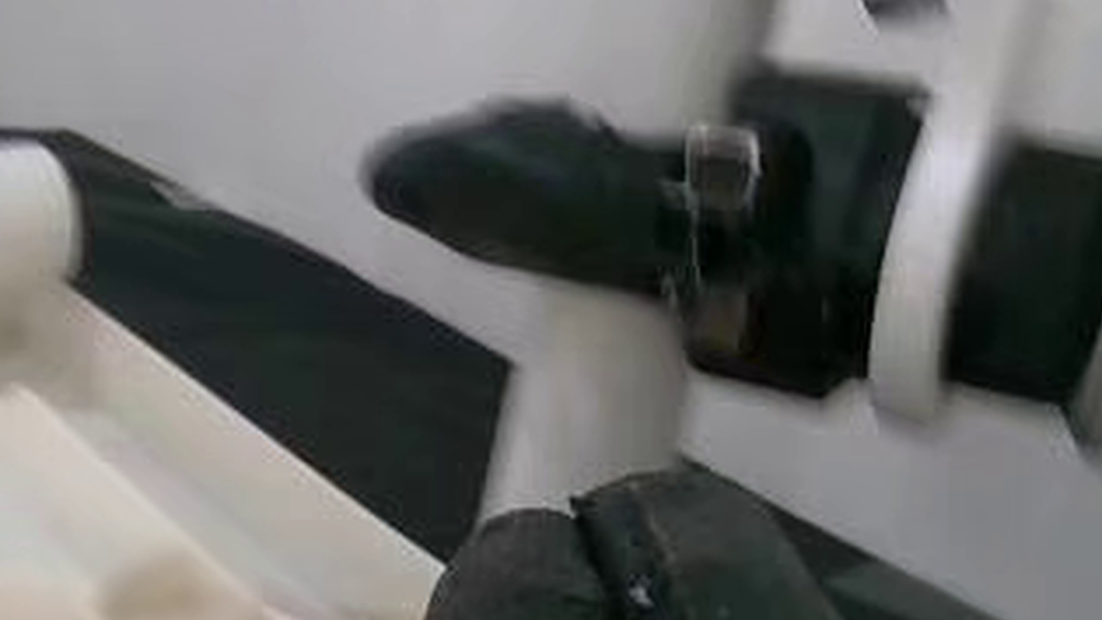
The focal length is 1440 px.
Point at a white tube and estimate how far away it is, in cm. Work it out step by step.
Pixel: (599, 390)
Edge pixels: (510, 395), (681, 431)
Span in pixels = √((681 − 510)² + (431 − 395)²) = 175 px
True span ≈ 3.7 cm
Distance from the camera = focal length × true span / span in pixels = 1440 × 3.7 / 175 = 30.4 cm
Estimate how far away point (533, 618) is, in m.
0.08
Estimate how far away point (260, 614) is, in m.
0.31
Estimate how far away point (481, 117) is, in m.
0.27
